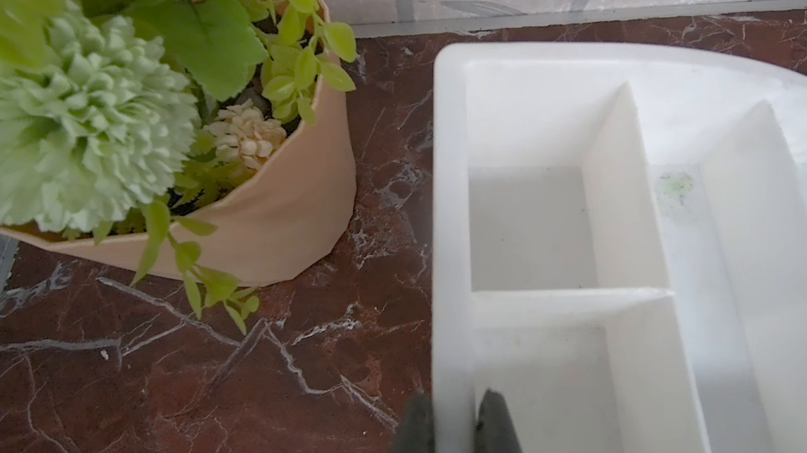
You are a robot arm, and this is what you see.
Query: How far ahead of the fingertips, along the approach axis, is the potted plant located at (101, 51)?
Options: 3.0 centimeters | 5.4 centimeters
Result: 5.4 centimeters
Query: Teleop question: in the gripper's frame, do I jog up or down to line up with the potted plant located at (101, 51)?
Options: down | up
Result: up
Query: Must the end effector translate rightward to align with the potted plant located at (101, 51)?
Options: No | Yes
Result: No
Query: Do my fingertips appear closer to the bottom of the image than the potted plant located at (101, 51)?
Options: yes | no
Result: yes
